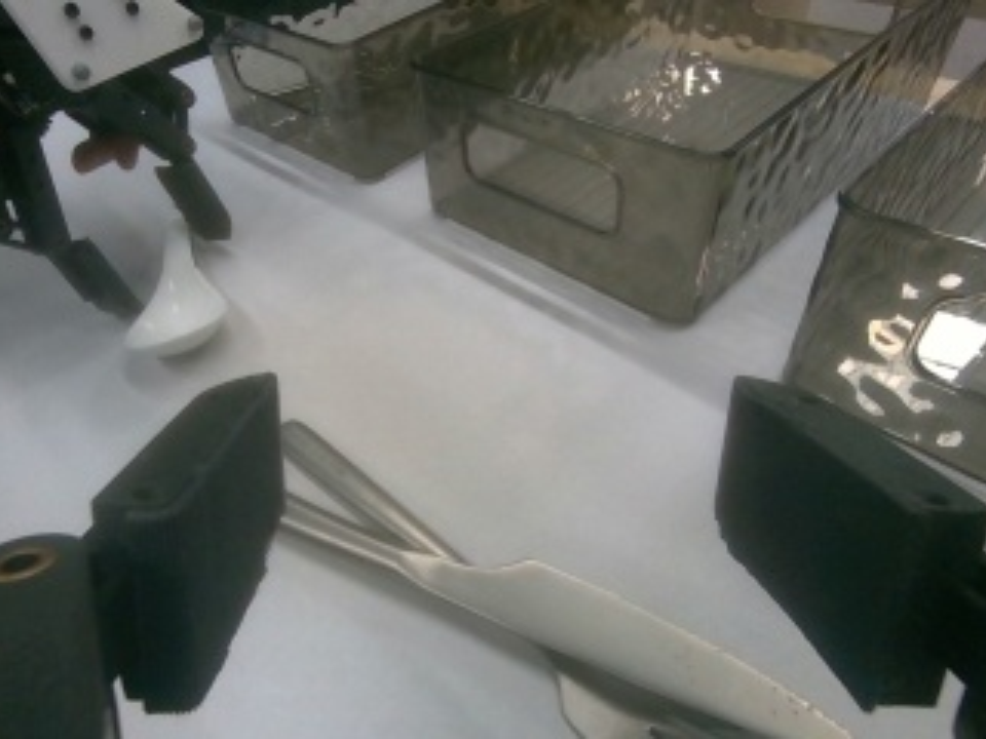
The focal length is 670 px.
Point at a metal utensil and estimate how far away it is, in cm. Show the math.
Position in the image: (534, 598)
Opposite edges: (554, 647), (582, 582)
Apparent span = √((582 − 554)² + (647 − 582)²) = 71 px
Physical span ≈ 1.9 cm
Depth = focal length × physical span / apparent span = 670 × 1.9 / 71 = 17.9 cm
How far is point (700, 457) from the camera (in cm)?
22.6
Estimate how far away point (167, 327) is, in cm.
28.3
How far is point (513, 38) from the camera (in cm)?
33.6
